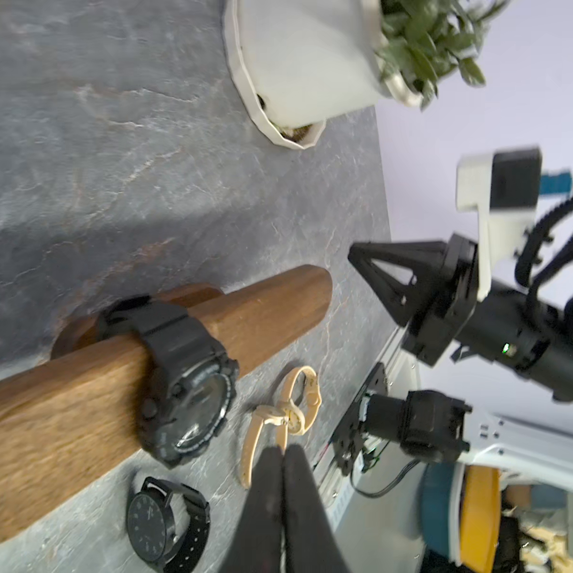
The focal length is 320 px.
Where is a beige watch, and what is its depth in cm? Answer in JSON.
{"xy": [285, 416], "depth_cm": 31.7}
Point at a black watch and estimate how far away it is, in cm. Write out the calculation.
Position in the image: (171, 556)
Edges: (126, 517), (208, 536)
Span in pixels = √((208 - 126)² + (536 - 517)²) = 84 px
Real span ≈ 5.9 cm
Distance = focal length × real span / span in pixels = 320 × 5.9 / 84 = 22.5 cm
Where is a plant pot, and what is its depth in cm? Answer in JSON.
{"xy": [301, 46], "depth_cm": 26.5}
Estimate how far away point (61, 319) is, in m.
0.193
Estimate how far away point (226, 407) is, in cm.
16.9
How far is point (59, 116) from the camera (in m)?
0.194
